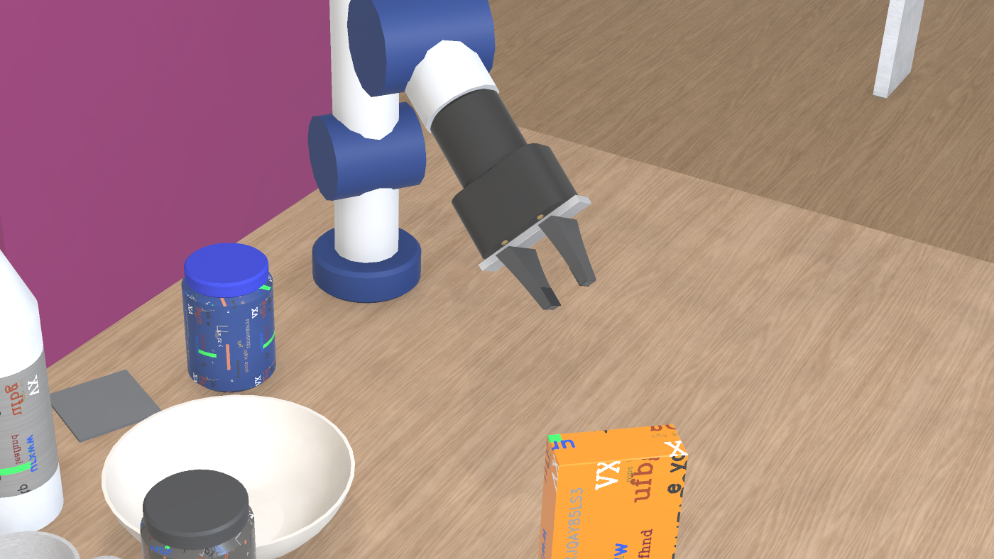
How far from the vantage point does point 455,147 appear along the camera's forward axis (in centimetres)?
116.7

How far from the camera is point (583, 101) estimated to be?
3.86m

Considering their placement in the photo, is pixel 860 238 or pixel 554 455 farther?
pixel 860 238

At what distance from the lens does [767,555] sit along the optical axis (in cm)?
124.1

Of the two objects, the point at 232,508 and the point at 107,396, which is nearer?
the point at 232,508

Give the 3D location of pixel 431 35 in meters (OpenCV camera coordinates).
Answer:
(-0.049, -0.183, 1.175)

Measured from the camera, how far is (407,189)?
1739 millimetres

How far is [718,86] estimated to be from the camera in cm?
397.4

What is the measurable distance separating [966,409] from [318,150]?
64.7 cm

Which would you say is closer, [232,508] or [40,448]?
[232,508]

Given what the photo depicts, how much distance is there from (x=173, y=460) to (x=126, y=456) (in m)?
0.05

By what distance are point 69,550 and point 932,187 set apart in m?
2.79

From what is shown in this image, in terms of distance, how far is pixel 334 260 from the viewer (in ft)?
5.03

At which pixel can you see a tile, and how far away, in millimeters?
(103, 405), 1370 millimeters

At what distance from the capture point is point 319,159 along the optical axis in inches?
58.95

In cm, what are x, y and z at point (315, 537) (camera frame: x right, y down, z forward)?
(-14.3, 20.4, 123.8)

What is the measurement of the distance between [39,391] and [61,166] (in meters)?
0.98

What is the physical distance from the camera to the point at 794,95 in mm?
3948
